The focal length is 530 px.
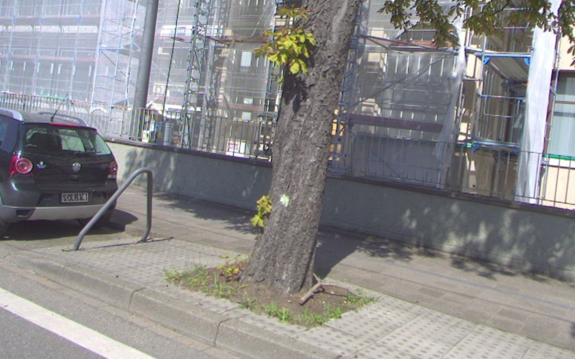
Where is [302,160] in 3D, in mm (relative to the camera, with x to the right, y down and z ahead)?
(147, -170, 4804)

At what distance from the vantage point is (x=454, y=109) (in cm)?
1243

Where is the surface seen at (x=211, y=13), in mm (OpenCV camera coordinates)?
(-2423, -5129, 16972)

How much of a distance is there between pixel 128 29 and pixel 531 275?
52.9 feet

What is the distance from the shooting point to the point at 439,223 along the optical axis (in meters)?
8.24

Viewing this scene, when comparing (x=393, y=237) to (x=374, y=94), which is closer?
(x=393, y=237)

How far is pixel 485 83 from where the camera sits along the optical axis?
1504cm

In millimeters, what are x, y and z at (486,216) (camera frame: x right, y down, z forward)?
(3005, 540, 7847)

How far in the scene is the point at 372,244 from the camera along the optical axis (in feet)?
27.5

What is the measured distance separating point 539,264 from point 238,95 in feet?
41.6

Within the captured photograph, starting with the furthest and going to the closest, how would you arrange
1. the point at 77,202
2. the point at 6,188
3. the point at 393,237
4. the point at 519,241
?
the point at 393,237 > the point at 519,241 > the point at 77,202 > the point at 6,188

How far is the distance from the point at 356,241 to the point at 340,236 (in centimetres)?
36

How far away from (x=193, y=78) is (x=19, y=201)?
11559mm

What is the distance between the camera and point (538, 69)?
1203cm

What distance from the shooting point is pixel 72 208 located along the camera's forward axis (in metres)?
6.90

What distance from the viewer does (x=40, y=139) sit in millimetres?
7933

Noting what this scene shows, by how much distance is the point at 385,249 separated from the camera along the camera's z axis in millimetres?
8102

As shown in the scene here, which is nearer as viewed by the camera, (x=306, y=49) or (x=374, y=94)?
(x=306, y=49)

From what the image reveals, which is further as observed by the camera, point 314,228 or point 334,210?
point 334,210

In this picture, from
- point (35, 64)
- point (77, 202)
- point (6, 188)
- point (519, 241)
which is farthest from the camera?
point (35, 64)

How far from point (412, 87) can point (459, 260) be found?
628 cm

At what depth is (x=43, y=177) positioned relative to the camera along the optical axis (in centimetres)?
660

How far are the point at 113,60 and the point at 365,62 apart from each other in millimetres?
9593
